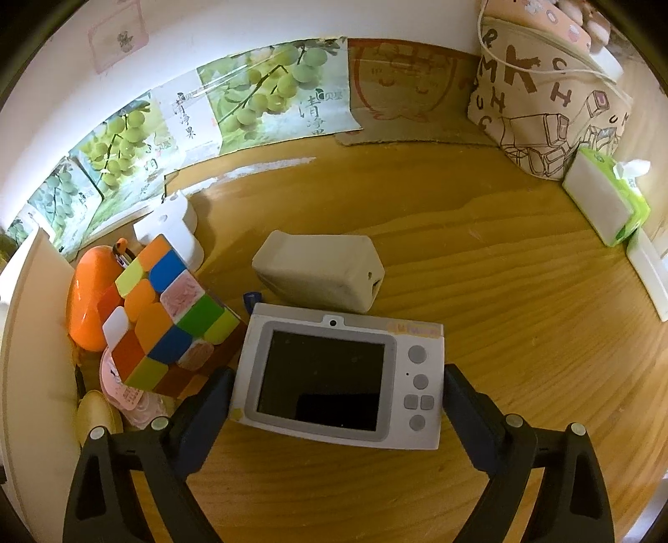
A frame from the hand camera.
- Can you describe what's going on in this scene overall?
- Two black gripper fingers reach over a wooden surface, with a white device that has a dark screen and gray buttons lying between them. A colorful puzzle cube, an orange object and other small items are crowded on the left, while a patterned fabric container and a green and white tissue pack sit at the upper right. Printed pictures of green fruit line the back edge.
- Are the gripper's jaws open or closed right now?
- The gripper is open, with its two black fingers spread wide apart.
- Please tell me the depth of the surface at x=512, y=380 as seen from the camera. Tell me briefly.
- The z-distance from the camera to the surface at x=512, y=380 is 11.7 cm.
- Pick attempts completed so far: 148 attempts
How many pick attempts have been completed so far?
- So far, 148 pick attempts have been completed.
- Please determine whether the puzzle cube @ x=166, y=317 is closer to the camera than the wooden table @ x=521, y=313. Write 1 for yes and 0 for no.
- 1
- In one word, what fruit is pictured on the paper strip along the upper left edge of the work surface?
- Grapes
